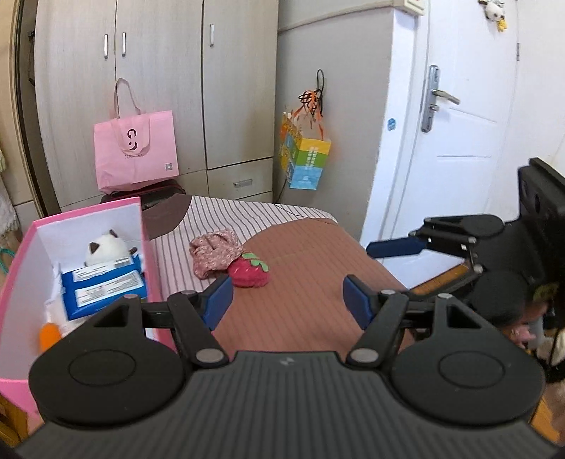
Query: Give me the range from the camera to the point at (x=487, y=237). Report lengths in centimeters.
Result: 17.3cm.
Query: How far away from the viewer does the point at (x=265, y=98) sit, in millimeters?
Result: 1118mm.
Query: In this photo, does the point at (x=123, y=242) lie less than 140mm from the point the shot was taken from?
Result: No.
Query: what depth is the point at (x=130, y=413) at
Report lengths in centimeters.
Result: 3.3cm.
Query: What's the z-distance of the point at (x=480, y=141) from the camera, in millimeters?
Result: 883mm.
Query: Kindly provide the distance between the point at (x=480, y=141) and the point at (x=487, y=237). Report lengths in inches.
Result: 41.1in.
